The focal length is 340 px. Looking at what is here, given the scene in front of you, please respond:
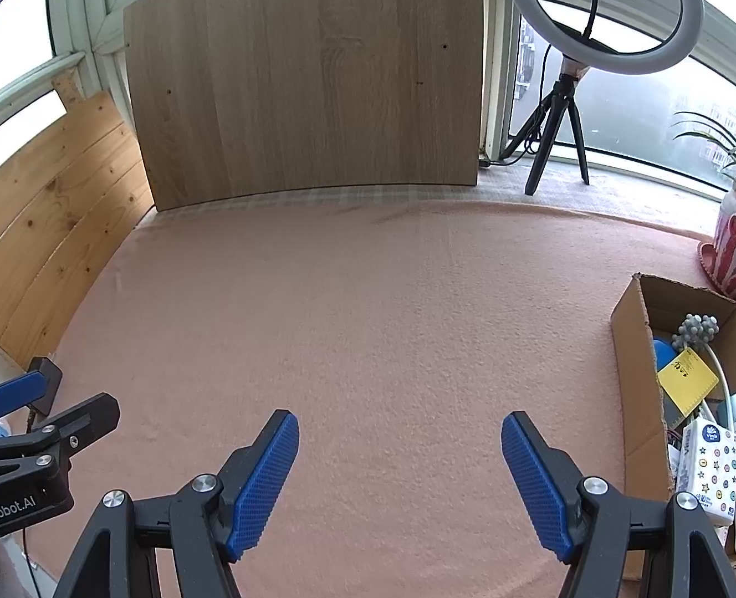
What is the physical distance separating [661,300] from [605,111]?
0.452 metres

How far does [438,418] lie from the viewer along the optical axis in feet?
0.797

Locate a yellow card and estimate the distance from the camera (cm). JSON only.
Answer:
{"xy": [685, 382], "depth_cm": 19.5}

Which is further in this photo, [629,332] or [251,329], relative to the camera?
[251,329]

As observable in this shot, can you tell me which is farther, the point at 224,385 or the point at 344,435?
the point at 224,385

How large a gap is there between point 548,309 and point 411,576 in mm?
265

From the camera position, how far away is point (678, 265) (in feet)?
1.075

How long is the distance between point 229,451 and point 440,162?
0.436m

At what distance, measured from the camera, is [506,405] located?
0.242 metres

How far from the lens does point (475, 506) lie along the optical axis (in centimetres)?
19.4

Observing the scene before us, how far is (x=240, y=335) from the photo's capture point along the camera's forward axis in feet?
1.043

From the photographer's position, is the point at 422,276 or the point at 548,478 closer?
the point at 548,478

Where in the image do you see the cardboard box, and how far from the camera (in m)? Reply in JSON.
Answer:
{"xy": [633, 379], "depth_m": 0.210}

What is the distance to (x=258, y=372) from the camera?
0.943 feet

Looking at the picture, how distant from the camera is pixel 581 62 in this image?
0.307 metres

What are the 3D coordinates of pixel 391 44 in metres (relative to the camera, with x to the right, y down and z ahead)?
(0.021, -0.334, 0.356)

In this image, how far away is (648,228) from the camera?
381 millimetres

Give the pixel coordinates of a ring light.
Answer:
[602,8]

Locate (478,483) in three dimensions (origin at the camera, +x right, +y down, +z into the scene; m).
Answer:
(0.075, 0.129, 0.205)

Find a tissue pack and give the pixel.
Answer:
(708, 470)

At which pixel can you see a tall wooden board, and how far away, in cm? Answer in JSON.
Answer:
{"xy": [308, 74], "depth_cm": 38.9}

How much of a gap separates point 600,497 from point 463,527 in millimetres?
169
